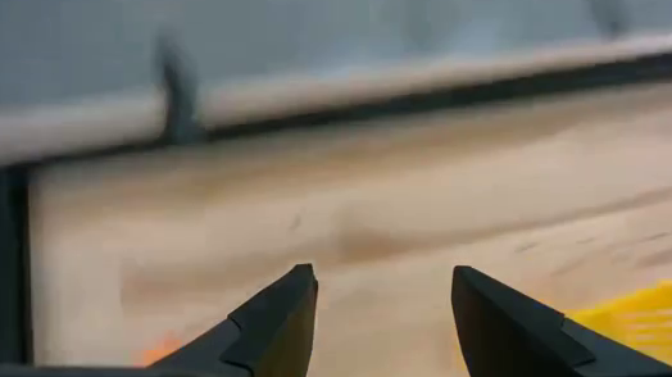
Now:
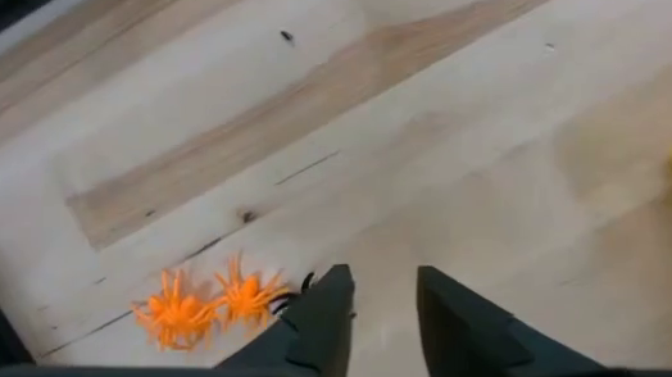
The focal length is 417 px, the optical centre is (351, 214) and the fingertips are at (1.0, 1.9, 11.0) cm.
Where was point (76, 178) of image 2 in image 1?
[138, 257]
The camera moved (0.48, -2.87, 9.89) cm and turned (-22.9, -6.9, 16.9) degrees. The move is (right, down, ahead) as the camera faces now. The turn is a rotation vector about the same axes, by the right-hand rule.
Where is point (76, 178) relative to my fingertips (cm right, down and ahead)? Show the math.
Same point in image 1: (138, 257)
Lens distortion: small
Corrected for the turn = (138, 257) rotated by (22.9, 6.9, -16.9) degrees = (192, 143)
Parallax in x = 192 - 76 = 116 px
Pixels from centre = 192 - 351 = -159 px
Depth = (focal length × move right - pixels from centre × move ahead) / parallax = (417 × 0.48 - (-159) × 9.89) / 116 = (200.16 - (-1572.51)) / 116 = 1772.67 / 116 = 15.3 cm
Right of the camera = (x - centre x) × depth / focal length = (76 - 351) × 15.3 / 417 = -10.1 cm
Down from the camera = (y - centre y) × depth / focal length = (178 - 214) × 15.3 / 417 = -1.3 cm
Offset = (right, down, depth) - fingertips = (-10.1, -1.3, 15.3) - (1.0, 1.9, 11.0) = (-11.1, -3.2, 4.3) cm
Between the fingers? no
